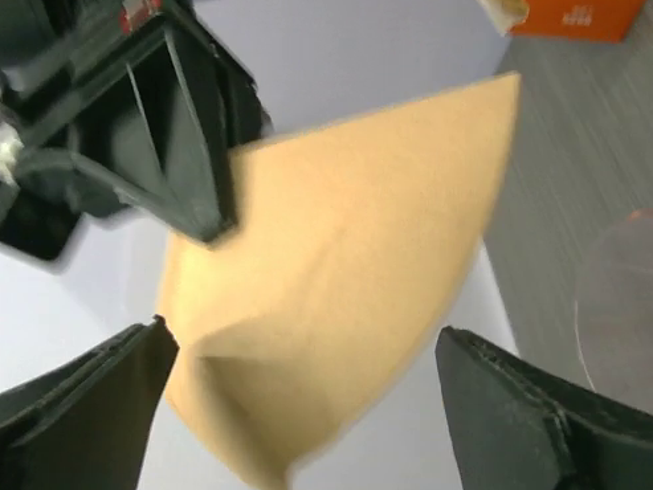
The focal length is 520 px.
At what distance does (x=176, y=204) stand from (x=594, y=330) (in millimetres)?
238

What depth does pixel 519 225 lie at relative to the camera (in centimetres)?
75.4

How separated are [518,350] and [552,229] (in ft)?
0.646

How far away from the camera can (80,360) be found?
0.109m

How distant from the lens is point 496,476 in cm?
10.5

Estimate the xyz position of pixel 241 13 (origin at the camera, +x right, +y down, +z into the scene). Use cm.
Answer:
(-11.6, -31.6, 72.6)

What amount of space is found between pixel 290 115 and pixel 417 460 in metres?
0.577

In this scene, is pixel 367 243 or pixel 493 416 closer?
pixel 493 416

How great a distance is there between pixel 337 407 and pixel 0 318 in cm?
77.8

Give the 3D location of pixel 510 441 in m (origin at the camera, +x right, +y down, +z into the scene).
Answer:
(0.035, 0.038, 0.098)

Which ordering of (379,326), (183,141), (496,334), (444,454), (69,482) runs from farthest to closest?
1. (496,334)
2. (444,454)
3. (183,141)
4. (379,326)
5. (69,482)

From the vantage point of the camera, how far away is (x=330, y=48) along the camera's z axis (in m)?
0.792

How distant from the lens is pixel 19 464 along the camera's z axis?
2.81 inches

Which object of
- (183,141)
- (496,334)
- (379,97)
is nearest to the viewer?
(183,141)

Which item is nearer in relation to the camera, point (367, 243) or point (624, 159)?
point (367, 243)

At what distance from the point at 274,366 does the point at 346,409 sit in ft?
0.081

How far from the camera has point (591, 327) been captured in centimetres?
28.8

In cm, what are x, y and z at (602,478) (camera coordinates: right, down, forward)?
(3.7, 3.2, 6.9)

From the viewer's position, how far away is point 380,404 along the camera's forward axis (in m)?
0.735

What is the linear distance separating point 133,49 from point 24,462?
16.0 cm

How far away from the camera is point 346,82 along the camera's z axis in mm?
847

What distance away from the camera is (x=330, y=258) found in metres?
0.141

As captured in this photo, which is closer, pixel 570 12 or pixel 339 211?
pixel 339 211
